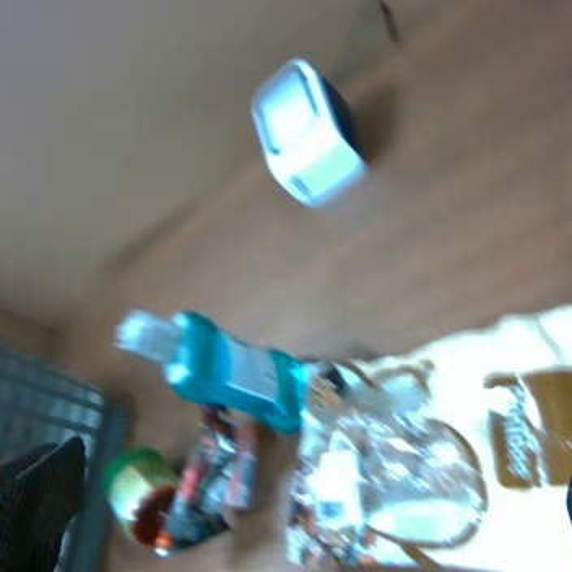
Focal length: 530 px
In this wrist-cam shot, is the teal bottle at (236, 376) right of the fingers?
nope
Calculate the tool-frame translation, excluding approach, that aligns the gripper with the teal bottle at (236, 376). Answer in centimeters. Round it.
left: 7 cm, then down: 17 cm
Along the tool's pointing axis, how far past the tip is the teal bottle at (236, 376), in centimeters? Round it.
28 cm
